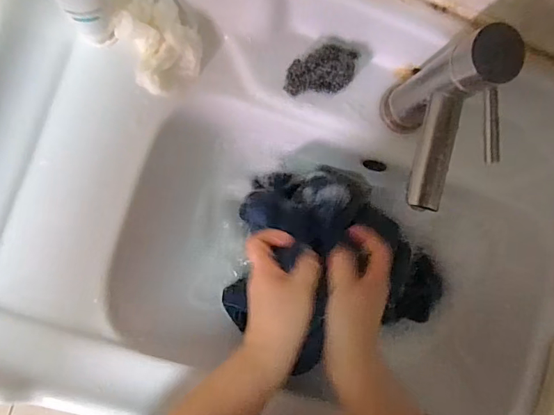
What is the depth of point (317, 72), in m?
0.442
